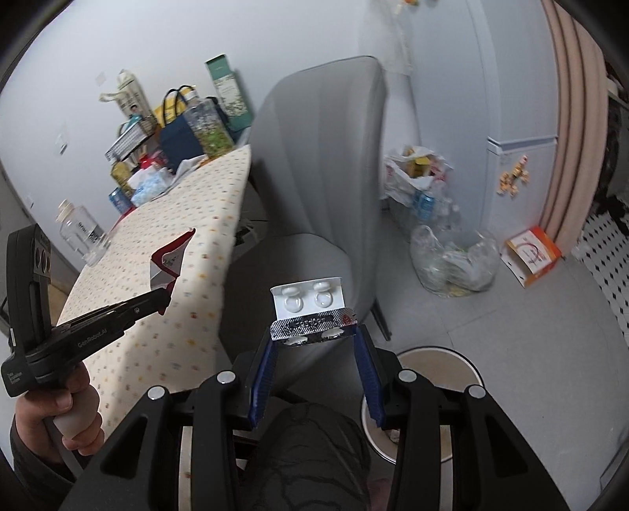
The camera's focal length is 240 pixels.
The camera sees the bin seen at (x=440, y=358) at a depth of 41.9 cm.
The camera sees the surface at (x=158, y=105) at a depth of 72.2 cm.
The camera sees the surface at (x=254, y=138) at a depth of 57.8 cm.
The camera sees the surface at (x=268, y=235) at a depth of 78.1 cm.
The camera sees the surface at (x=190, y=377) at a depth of 19.8 cm.
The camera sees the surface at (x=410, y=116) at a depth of 91.8 cm.
